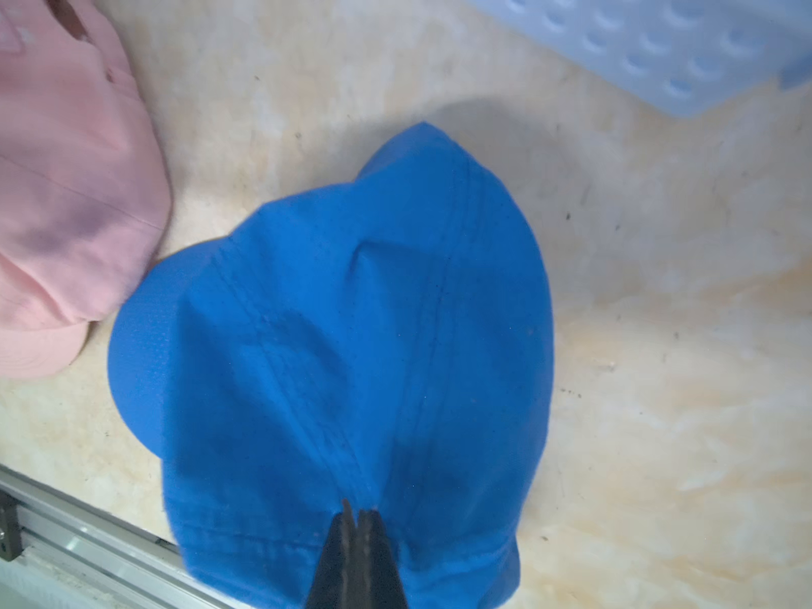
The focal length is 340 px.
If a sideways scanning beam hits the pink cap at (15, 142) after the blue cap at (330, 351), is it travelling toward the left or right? Left.
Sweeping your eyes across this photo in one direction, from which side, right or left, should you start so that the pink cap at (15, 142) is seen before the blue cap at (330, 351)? Left.
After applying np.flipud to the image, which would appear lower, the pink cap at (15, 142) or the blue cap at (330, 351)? The pink cap.
